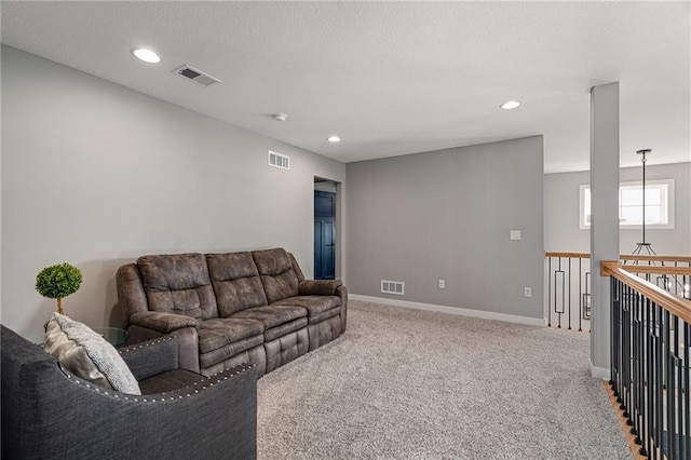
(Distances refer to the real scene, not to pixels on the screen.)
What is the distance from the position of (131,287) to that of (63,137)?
1248 mm

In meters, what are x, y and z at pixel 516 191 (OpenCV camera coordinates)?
(2.31, -0.52, 4.46)

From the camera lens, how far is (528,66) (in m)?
2.48

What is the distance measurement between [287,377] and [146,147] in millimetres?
2434

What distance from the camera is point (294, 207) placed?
480 centimetres

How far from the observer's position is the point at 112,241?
2809mm

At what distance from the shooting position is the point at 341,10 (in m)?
1.85

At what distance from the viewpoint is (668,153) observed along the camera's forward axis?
5266 millimetres

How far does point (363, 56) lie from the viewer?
2354mm

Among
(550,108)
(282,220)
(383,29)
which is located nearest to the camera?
(383,29)

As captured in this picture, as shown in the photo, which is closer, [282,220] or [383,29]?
[383,29]

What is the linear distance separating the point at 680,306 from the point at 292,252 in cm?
401

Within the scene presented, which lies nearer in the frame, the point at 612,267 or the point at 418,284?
the point at 612,267

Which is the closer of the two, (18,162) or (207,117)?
(18,162)

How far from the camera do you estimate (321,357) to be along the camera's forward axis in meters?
3.16

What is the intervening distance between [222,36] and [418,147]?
339 cm

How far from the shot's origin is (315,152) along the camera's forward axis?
5.24 meters

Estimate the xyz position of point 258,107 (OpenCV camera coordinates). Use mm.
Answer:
(-880, -1241, 3350)

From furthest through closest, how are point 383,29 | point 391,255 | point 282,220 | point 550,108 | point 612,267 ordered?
1. point 391,255
2. point 282,220
3. point 550,108
4. point 612,267
5. point 383,29

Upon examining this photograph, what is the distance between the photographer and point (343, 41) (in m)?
2.16

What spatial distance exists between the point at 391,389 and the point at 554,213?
20.6 feet

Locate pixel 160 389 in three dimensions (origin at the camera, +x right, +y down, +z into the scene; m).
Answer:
(-0.91, 0.78, 1.62)

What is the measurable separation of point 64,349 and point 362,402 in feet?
5.96
